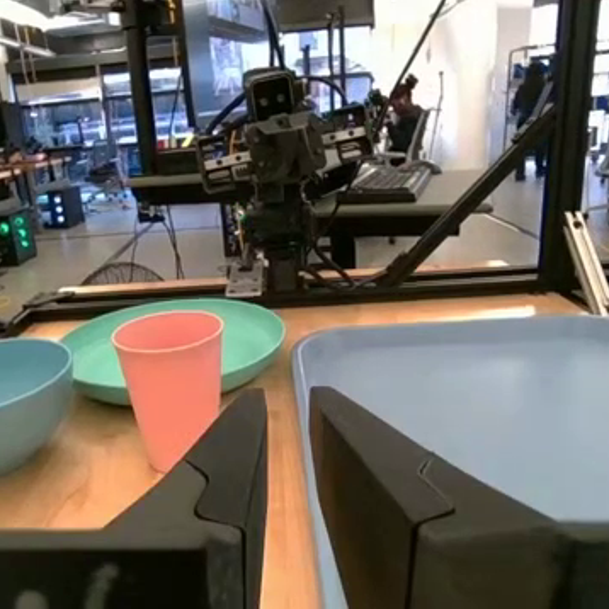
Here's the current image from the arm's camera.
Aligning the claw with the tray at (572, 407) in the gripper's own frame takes 27.4 centimetres to the right and 17.8 centimetres down.
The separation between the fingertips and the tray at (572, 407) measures 44.7 centimetres.
